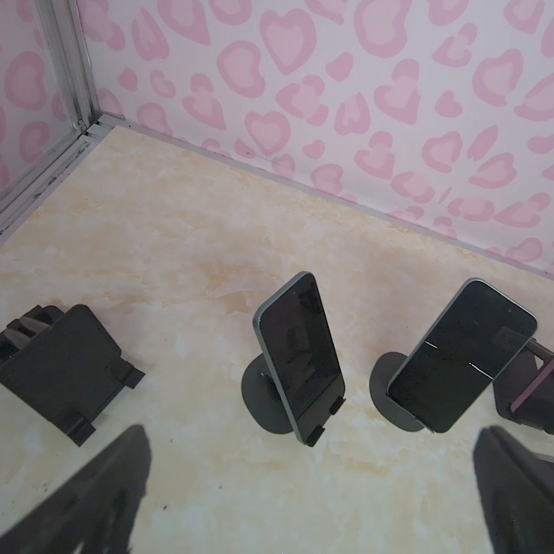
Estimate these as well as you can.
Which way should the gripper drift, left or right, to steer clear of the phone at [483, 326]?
Left.
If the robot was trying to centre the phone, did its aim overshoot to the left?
Yes.
